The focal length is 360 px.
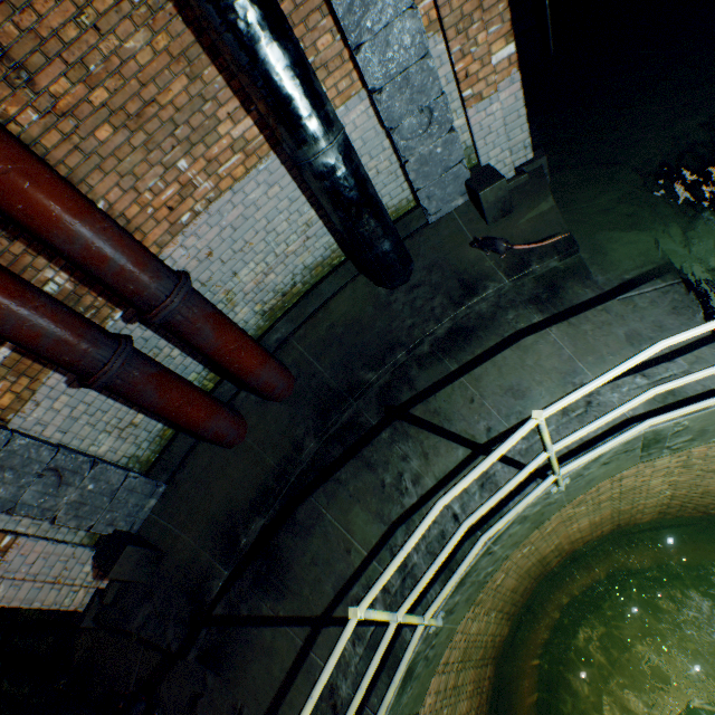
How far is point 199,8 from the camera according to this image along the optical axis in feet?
8.72

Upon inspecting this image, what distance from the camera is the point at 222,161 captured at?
365cm

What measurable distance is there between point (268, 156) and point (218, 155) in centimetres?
51

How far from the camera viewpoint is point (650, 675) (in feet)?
30.2

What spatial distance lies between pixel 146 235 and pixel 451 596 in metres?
4.30

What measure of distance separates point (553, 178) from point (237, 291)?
438 cm

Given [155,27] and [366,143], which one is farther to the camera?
[366,143]

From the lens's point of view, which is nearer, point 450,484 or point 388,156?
point 450,484

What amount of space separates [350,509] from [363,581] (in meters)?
0.63

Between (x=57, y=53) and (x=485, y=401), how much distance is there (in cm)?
459

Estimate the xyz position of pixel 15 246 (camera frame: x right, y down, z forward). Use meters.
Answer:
(-2.97, -0.96, 3.10)

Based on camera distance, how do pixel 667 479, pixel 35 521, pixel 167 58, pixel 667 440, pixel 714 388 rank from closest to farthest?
pixel 714 388
pixel 667 440
pixel 167 58
pixel 35 521
pixel 667 479

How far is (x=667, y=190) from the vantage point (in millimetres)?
3996

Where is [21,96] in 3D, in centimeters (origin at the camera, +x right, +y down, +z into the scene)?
(-263, -204, 280)

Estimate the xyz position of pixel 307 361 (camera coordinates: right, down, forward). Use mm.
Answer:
(-655, 52, 4711)

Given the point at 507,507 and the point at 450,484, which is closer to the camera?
the point at 507,507

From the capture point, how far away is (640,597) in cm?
972

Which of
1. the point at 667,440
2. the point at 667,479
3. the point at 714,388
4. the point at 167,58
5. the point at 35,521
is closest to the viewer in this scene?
the point at 714,388

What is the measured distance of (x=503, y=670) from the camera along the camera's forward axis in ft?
21.7

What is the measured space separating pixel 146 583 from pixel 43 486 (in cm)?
152

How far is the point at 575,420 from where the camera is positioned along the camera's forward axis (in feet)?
9.74

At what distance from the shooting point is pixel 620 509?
17.9 ft

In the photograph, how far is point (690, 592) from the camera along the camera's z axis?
930cm
